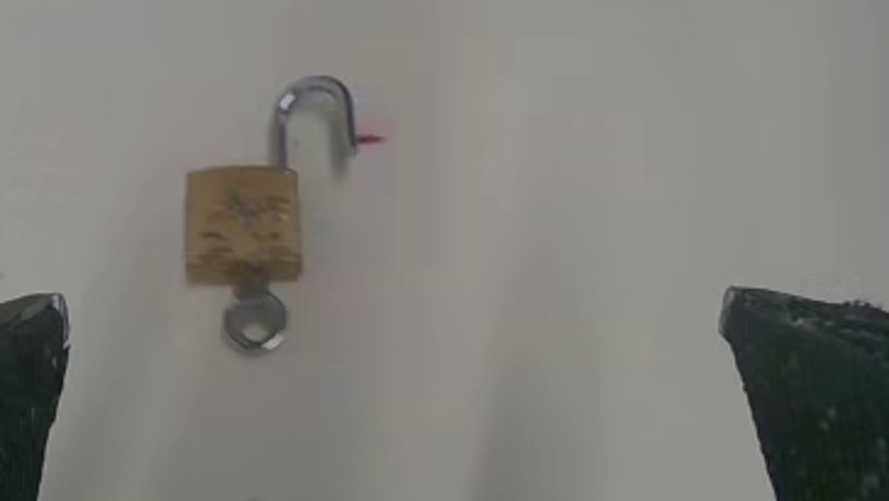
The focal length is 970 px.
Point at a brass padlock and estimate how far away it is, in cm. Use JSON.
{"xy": [245, 208], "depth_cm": 19.4}
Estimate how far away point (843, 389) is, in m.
0.079
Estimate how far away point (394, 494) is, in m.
0.184
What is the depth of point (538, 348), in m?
0.198
